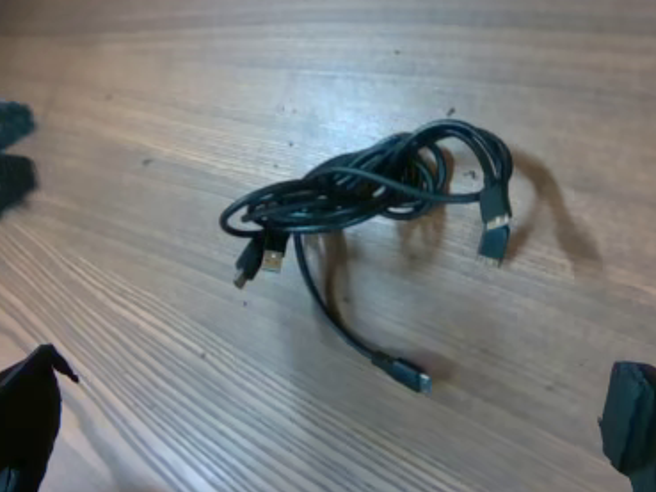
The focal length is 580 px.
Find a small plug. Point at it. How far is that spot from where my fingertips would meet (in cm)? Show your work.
Where the fingertips would meet: pixel (339, 389), depth ≈ 9.5 cm
Small plug: pixel (395, 366), depth ≈ 35.3 cm
Forward = object depth − fingertip depth = 35.3 − 9.5 = 25.8 cm
Right of the fingertips ≈ 3.4 cm
Down from the fingertips ≈ 8.1 cm
Straight-line distance = √(forward² + right² + down²) = √(25.8² + 3.4² + 8.1²) = 27.3 cm
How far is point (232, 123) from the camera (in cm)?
51.1
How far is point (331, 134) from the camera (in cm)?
44.8
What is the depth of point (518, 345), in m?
0.329
